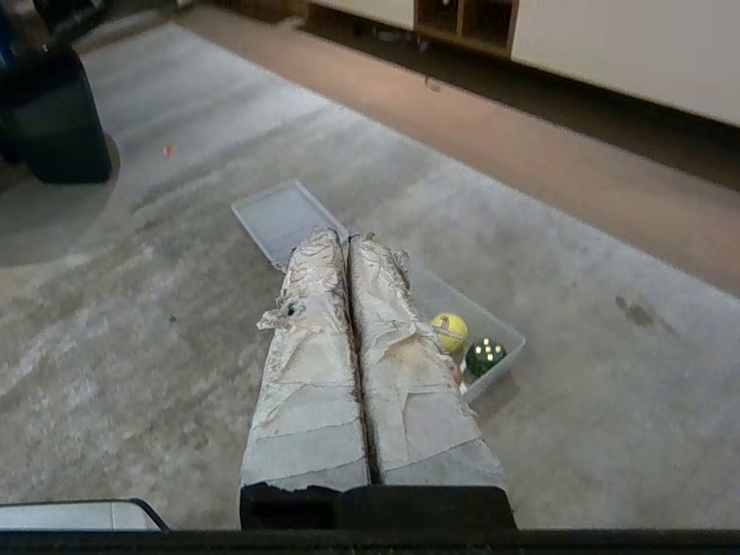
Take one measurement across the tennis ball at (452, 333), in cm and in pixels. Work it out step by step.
Real span ≈ 6.6 cm
Opposite edges: (442, 313), (460, 349)
Span in the image = √((460 - 442)² + (349 - 313)²) = 40 px
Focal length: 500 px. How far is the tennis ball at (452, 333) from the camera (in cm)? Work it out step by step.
Distance from the camera = focal length × real span / span in the image = 500 × 6.6 / 40 = 82.5 cm
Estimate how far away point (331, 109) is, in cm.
152.7
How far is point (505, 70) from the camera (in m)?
1.58
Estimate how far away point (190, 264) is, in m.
1.10
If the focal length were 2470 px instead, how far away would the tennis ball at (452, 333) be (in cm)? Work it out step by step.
Distance from the camera = focal length × real span / span in the image = 2470 × 6.6 / 40 = 407.6 cm
